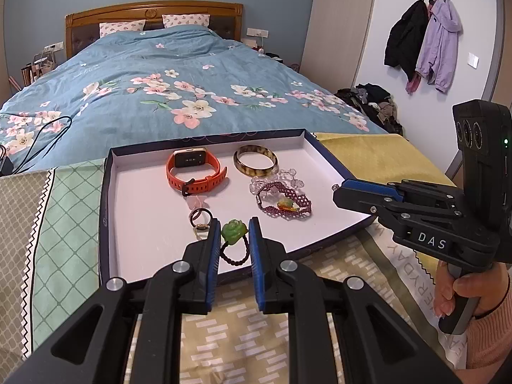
How wide does the orange watch measure in cm? Format: JSON
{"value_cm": 6.8}

The blue floral duvet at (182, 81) is how far from the camera in cm? Format: JSON
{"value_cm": 74.8}

Identify the one closer to the camera: the green rose or the orange watch. Format: JSON
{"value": "green rose"}

The orange watch at (188, 157) is how far from the green rose at (233, 231) in cm? Format: JSON
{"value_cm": 16.5}

